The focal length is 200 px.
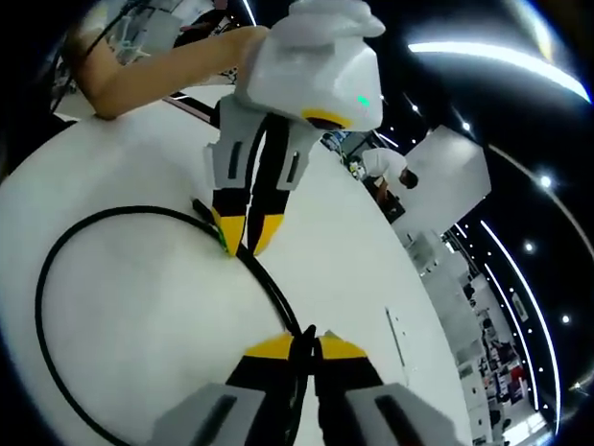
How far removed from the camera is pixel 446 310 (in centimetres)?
70.5

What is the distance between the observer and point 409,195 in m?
2.68

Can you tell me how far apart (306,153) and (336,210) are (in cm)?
36.7

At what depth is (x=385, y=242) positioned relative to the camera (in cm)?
72.6

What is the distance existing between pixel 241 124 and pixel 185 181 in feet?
0.42

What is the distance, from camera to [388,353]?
245mm

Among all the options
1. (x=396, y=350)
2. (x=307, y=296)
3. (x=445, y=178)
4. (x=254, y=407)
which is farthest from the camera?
(x=445, y=178)

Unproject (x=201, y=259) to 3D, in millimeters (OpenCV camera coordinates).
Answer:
(-83, 30, 158)

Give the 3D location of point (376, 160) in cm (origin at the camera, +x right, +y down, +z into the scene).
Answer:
(88.5, -71.5, 207.7)

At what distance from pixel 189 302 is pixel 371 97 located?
0.17 metres

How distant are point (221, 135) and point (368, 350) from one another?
288mm

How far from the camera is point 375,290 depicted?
36.3 centimetres

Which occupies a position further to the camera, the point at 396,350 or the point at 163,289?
the point at 396,350

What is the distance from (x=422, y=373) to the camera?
26.8 centimetres

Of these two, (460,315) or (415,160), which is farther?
(415,160)

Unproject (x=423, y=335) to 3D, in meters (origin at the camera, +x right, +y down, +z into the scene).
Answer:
(0.335, 0.291, 0.396)

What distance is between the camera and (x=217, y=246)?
18.1 centimetres

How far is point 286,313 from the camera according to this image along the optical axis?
175mm

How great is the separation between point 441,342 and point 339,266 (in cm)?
59.7

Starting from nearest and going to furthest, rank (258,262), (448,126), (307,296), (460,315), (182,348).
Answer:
(182,348) → (258,262) → (307,296) → (460,315) → (448,126)

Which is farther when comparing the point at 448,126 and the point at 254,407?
the point at 448,126

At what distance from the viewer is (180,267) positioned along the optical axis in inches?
5.49

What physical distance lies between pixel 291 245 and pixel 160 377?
0.714ft
